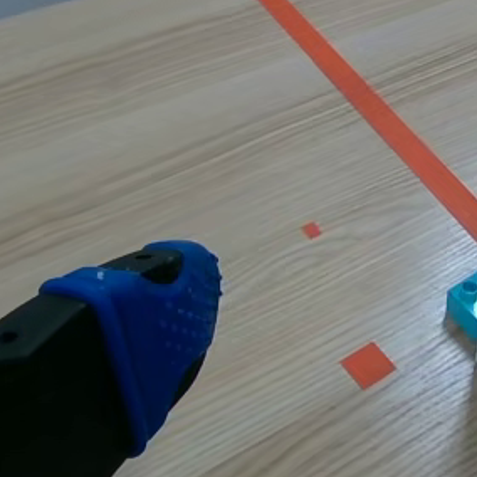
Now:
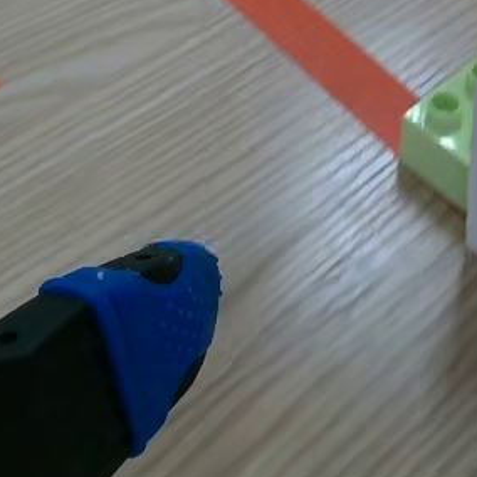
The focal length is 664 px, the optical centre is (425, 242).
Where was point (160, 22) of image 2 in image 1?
[400, 207]
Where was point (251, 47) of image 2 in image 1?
[446, 224]
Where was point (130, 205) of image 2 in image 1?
[383, 299]
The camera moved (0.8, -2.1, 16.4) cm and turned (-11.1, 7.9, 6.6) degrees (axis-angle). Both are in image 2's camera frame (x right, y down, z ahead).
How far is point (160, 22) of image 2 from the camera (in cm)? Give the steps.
Match in image 1: (400, 207)
Lens distortion: small
Corrected for the turn = (400, 207) rotated by (11.1, -7.9, -6.6) degrees = (293, 82)
Disparity in x = 293 - 160 = 133 px
Pixels from centre = 293 - 425 = -132 px
Depth = (focal length · move right - pixels from centre · move ahead) / disparity = (664 · 0.8 - (-132) · 16.4) / 133 = (531.2 - (-2164.8)) / 133 = 2696 / 133 = 20.3 cm
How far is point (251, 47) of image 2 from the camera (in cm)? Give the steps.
Match in image 1: (446, 224)
Lens distortion: small
Corrected for the turn = (446, 224) rotated by (11.1, -7.9, -6.6) degrees = (344, 96)
Disparity in x = 344 - 251 = 93 px
Pixels from centre = 344 - 425 = -81 px
Depth = (focal length · move right - pixels from centre · move ahead) / disparity = (664 · 0.8 - (-81) · 16.4) / 93 = (531.2 - (-1328.4)) / 93 = 1859.6 / 93 = 20.0 cm
